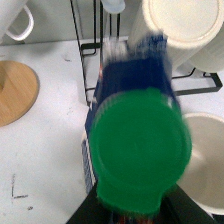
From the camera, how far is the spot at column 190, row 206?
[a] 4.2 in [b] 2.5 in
b
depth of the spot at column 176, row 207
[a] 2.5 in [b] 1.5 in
a
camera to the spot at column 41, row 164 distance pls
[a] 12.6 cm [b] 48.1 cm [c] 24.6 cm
c
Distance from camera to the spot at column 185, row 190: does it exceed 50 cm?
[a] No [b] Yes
a
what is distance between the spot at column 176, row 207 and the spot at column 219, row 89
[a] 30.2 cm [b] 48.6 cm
a
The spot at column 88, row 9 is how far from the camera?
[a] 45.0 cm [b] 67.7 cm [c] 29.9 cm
c
